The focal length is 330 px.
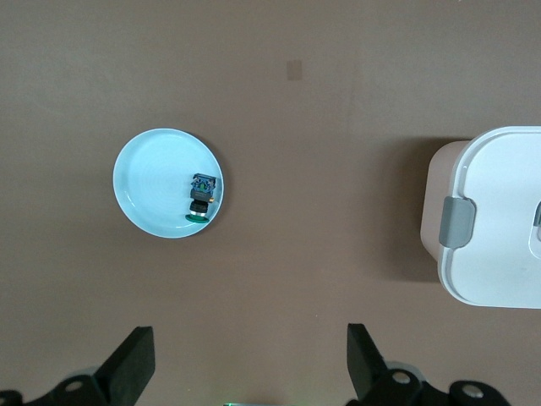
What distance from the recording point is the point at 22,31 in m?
0.506

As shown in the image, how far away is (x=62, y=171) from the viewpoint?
558 millimetres

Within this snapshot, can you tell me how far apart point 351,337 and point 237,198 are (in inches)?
17.30

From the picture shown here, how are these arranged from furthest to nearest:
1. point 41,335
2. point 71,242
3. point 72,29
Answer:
1. point 41,335
2. point 71,242
3. point 72,29

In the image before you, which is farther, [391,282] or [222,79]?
[391,282]

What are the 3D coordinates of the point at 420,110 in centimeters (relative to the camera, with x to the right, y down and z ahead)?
(23.7, -15.4, 52.3)

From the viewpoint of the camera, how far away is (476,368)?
0.637m

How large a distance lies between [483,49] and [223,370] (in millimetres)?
723

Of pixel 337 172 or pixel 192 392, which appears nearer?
pixel 337 172

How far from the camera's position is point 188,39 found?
504mm

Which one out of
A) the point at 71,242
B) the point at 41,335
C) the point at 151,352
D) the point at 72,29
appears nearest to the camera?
the point at 151,352

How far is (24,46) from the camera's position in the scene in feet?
1.676

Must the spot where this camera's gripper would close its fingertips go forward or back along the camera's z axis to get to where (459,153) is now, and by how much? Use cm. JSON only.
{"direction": "forward", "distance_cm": 23.6}

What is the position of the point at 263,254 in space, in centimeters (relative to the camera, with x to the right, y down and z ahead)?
(-1.8, 8.5, 58.8)

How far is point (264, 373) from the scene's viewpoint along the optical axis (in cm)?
64.9

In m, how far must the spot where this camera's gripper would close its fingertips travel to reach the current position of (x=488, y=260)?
0.381

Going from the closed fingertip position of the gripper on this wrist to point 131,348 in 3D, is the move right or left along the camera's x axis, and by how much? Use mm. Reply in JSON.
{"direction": "left", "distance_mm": 45}

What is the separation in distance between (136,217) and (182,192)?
91mm

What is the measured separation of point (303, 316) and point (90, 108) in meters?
0.520

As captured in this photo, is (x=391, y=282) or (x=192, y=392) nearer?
(x=391, y=282)

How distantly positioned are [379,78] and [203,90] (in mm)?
280

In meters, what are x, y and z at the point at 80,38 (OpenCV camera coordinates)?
(-0.300, -0.262, 0.506)

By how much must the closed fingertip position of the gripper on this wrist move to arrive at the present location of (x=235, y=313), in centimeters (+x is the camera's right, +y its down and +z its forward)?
(-6.1, 13.9, 45.3)

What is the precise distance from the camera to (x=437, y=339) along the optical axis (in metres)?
0.623

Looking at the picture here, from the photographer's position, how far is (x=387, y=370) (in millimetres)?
111

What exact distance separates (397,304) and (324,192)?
0.256 meters

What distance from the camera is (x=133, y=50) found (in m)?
0.509
